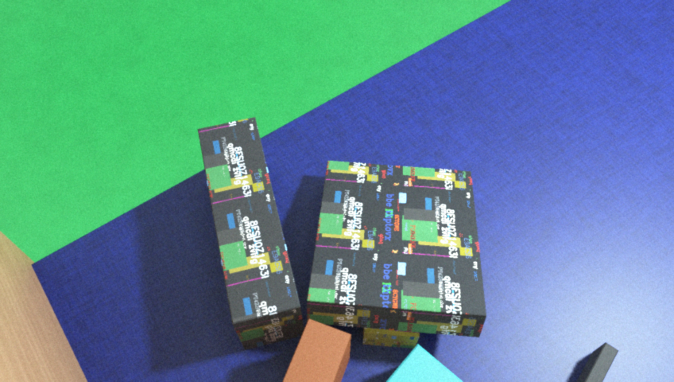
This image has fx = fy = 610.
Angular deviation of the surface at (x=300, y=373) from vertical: 90 deg
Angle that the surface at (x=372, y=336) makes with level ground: 88 deg
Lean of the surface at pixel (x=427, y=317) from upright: 16 deg
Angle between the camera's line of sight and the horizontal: 60 deg
